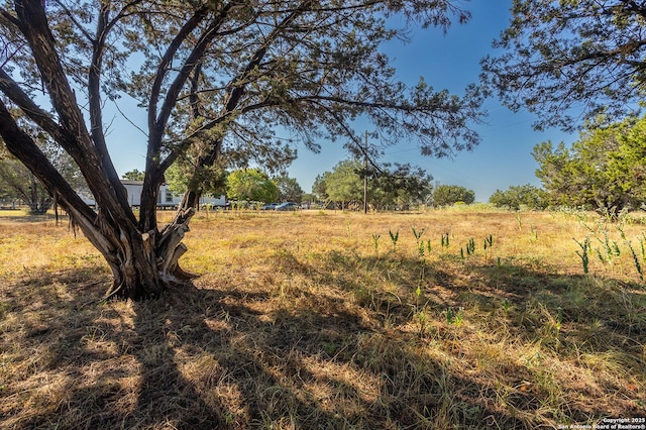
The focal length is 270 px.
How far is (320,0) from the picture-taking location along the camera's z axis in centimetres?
305

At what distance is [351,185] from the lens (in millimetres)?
31859

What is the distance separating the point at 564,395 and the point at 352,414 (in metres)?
1.30

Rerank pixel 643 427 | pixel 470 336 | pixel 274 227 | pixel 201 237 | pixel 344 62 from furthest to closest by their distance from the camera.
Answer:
1. pixel 274 227
2. pixel 201 237
3. pixel 344 62
4. pixel 470 336
5. pixel 643 427

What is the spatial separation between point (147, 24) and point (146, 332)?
151 inches

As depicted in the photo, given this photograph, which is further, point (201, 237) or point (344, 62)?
point (201, 237)

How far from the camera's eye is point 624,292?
115 inches

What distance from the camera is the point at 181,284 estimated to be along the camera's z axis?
3.47 metres

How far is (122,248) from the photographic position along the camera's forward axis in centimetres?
298

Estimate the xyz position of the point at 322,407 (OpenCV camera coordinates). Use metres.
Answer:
(0.00, 1.12, 1.57)

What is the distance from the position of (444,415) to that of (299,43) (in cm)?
406

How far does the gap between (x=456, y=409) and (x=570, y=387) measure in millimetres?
825

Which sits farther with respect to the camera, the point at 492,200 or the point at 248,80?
the point at 492,200

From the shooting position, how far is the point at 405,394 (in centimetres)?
168

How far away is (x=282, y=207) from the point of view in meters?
43.3

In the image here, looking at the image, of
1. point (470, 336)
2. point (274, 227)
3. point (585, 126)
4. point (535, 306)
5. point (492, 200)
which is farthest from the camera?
point (492, 200)

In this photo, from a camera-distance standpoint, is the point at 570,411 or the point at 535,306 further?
the point at 535,306

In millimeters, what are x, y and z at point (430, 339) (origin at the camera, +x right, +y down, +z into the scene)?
(914, 1060, 2289)

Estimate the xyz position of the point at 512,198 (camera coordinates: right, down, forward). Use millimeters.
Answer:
(35477, -3122, 50469)

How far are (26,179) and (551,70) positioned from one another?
3243cm

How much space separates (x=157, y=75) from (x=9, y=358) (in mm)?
3051

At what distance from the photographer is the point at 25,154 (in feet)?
8.07

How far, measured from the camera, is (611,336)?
221cm
